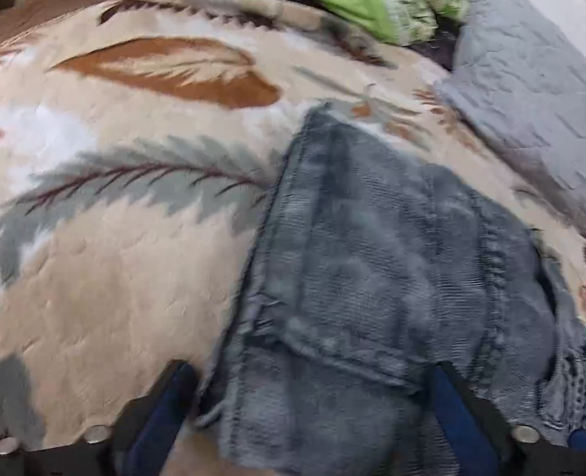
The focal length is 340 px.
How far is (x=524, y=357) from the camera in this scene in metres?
0.12

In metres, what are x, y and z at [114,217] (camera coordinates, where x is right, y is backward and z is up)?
(-0.077, -0.133, 0.010)

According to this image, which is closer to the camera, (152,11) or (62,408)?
(62,408)

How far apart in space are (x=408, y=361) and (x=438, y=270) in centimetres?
4.5

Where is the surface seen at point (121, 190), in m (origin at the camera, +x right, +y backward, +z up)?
(-0.079, -0.142, 0.023)

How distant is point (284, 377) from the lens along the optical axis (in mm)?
95

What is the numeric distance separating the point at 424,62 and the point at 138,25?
1.577 feet

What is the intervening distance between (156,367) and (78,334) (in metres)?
0.03

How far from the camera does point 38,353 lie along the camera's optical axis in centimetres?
9.7

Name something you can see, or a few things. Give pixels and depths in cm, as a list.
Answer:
- leaf-print blanket (87, 236): 12.4 cm
- pants (382, 292): 11.9 cm
- grey pillow (550, 124): 44.3 cm

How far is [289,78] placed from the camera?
28.1 cm

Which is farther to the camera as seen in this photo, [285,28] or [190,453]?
[285,28]

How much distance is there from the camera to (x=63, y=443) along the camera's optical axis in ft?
0.28

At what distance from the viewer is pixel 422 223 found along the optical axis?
14.8 centimetres

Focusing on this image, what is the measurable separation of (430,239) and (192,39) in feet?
0.83

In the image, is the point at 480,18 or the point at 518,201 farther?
the point at 480,18

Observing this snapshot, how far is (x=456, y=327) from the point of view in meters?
0.12

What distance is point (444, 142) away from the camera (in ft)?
1.18
